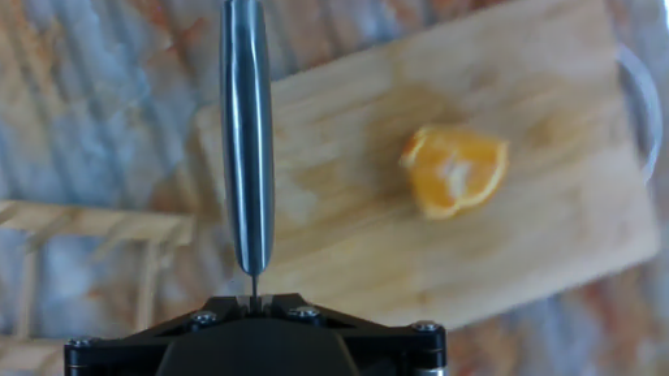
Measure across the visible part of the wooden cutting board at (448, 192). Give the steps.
Physical size ≈ 23.3 cm
Edges: (398, 42), (490, 314)
Size in pixels = √((490 − 398)² + (314 − 42)²) = 287 px
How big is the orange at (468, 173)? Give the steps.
Physical size ≈ 7.5 cm
Edges: (409, 173), (505, 173)
Size in pixels = 505 − 409 = 96 px
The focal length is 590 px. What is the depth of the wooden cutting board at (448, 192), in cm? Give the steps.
Depth = focal length × physical size ÷ size in pixels = 590 × 23.3 ÷ 287 = 47.9 cm
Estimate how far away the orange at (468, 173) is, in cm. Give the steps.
Depth = focal length × physical size ÷ size in pixels = 590 × 7.5 ÷ 96 = 46.1 cm
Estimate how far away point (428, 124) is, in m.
0.464
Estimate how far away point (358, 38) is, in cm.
47.1
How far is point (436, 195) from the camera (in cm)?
43.8
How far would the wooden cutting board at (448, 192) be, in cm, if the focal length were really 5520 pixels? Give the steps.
Depth = focal length × physical size ÷ size in pixels = 5520 × 23.3 ÷ 287 = 448.1 cm
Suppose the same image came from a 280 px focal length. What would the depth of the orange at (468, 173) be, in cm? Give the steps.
Depth = focal length × physical size ÷ size in pixels = 280 × 7.5 ÷ 96 = 21.9 cm
